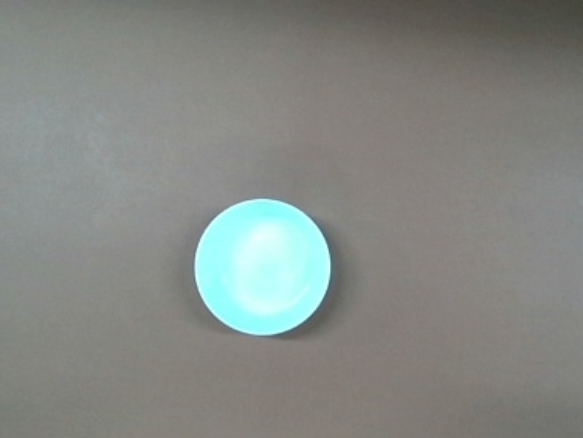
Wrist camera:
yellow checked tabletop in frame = Nope.
